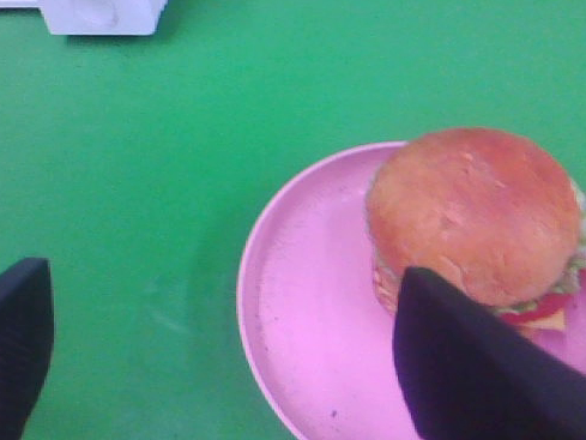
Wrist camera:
Input: Is the plate near (315, 327) still farther away than 70 mm along the line the tool tip is pointing? Return a boolean.
Output: True
Input: How far must the jaws travel forward to reach the level of the burger near (470, 204)? (Unit: mm) No need to be exact. Tell me briefly.
Output: Approx. 142 mm.
Input: I need to point straight at the plate near (315, 327). How much left/right, how much up/down? (Unit: mm) No need to be exact. Answer in a sentence.
Output: You'd go 54 mm to the right and 145 mm down.
Input: lateral delta fingertips to the burger near (470, 204)
(Unit: mm) No need to be exact. Tell me briefly.
Output: 113 mm to the right or so.
